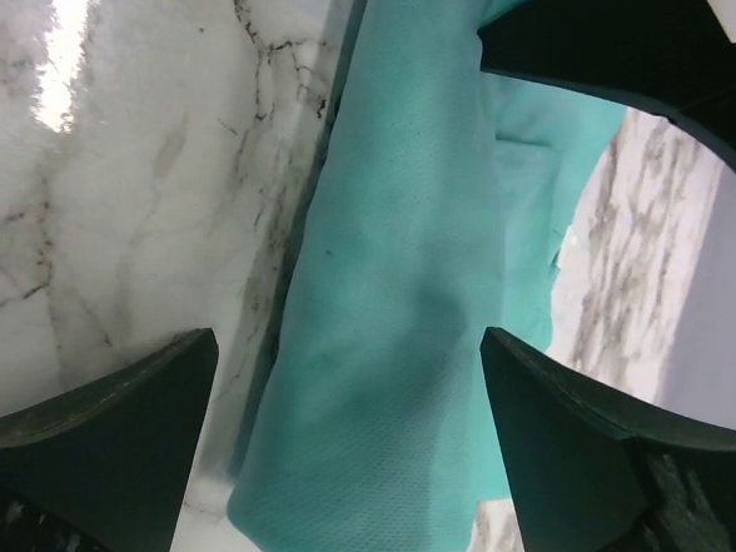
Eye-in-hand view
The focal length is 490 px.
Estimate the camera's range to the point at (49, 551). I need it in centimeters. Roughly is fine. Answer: That's 7 centimeters.
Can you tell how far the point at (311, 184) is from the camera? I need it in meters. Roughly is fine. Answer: Roughly 0.17 meters from the viewpoint.
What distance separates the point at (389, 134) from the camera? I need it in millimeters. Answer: 158 millimeters.
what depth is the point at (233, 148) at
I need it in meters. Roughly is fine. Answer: It's roughly 0.15 meters from the lens.
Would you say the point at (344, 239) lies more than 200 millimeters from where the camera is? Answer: no
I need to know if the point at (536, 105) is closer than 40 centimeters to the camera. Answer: yes
